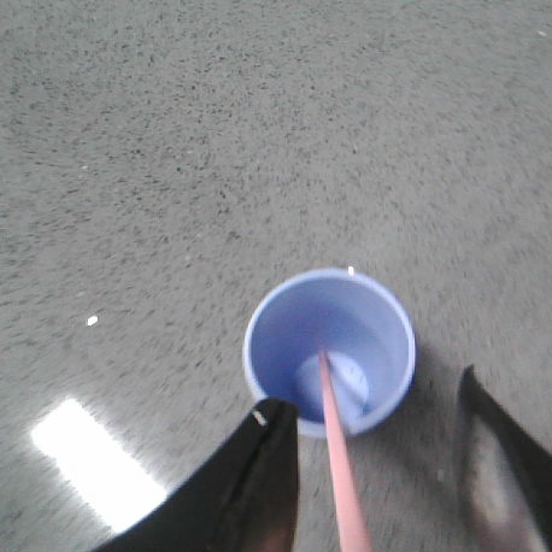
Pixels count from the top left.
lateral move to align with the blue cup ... 1.7 cm to the left.
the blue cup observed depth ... 31.4 cm.
